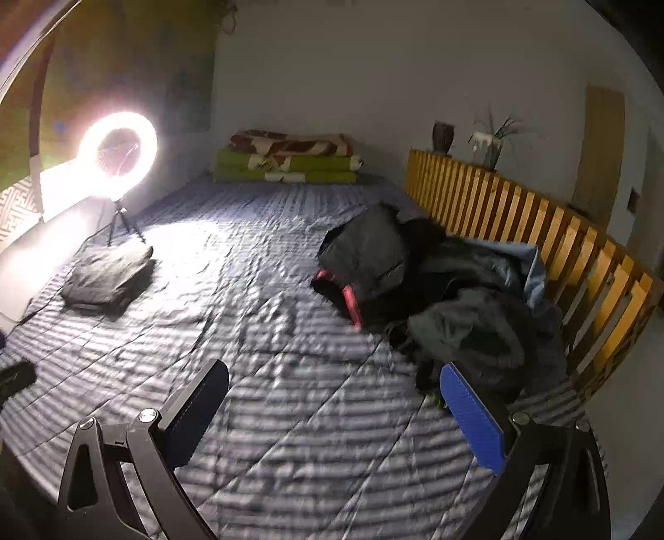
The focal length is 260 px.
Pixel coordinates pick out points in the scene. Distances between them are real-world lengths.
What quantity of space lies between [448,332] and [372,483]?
0.656ft

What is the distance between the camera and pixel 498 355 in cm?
24.5

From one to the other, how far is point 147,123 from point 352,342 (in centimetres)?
78.7

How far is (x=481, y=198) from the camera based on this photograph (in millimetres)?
675

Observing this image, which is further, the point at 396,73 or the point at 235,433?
the point at 396,73

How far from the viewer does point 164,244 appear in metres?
0.637

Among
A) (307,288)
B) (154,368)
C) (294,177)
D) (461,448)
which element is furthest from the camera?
(294,177)

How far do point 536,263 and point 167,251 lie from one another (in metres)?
0.842

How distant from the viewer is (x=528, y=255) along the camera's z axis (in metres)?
0.333

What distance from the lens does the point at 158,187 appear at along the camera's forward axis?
995 mm

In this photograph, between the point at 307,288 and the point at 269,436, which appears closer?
the point at 269,436

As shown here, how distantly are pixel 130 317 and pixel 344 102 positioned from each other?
166.9 centimetres

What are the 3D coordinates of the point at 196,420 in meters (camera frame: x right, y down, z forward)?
(-0.050, 0.050, 0.074)

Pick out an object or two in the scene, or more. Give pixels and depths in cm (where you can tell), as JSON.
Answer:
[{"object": "wooden slat rail", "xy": [519, 216], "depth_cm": 52.6}, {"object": "striped bedspread", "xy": [257, 332], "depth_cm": 39.2}, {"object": "lit ring light", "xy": [118, 155]}]

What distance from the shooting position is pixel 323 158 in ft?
3.947

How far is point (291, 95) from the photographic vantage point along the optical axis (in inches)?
51.53

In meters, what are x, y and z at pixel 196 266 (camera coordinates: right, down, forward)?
(-0.325, -0.044, 0.545)

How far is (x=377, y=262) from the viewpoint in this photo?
15.75 inches
